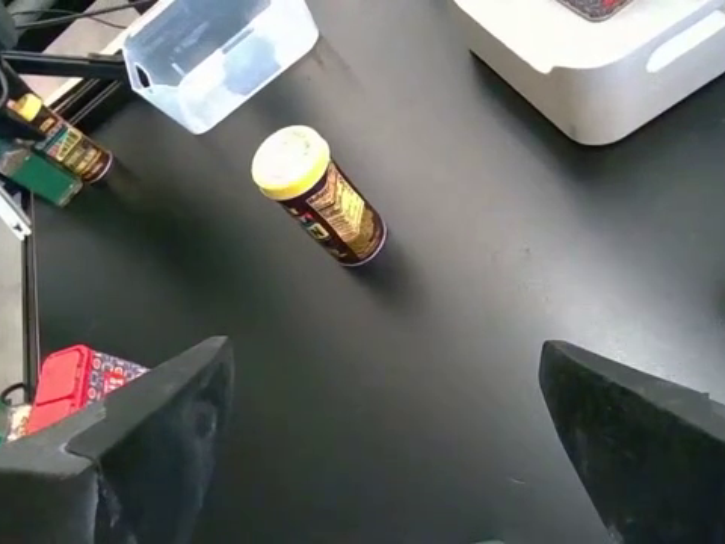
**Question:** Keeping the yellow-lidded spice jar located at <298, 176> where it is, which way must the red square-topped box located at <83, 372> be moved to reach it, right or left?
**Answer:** right

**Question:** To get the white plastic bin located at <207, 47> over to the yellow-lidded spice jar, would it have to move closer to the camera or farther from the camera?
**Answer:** closer

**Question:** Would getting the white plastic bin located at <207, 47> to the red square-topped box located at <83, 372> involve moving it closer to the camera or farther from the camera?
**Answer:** closer

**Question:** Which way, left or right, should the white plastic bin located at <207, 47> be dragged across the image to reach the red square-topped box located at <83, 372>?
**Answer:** left

